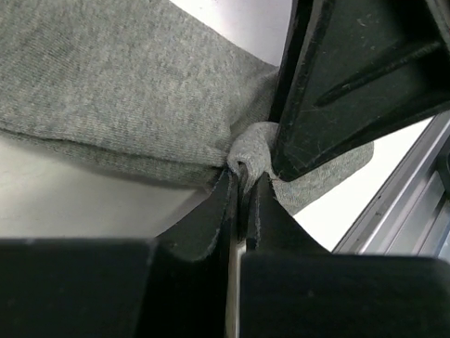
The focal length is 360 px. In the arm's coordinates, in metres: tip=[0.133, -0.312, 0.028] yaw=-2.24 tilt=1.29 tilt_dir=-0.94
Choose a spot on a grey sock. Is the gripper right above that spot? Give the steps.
Grey sock: at (91, 68)
Going straight down, the gripper lands at: (218, 184)
Gap right in the image ~ -0.063 m
Gap up in the image ~ 0.034 m
Image right, in the arm's axes = (cos(yaw), sin(yaw)) = (cos(-2.24), sin(-2.24)) = (-0.620, -0.784)
Image up, in the arm's axes = (-sin(yaw), cos(yaw)) = (0.784, -0.620)
Move = gap right * image right + gap up * image up = -0.063 * (-0.620, -0.784) + 0.034 * (0.784, -0.620) = (0.066, 0.028) m
Goal = tip + move = (0.133, -0.312) + (0.066, 0.028) = (0.199, -0.284) m
Length of the move = sqrt(0.066**2 + 0.028**2) = 0.072 m
Lined up (within 0.02 m)? 0.072 >= 0.02, so no
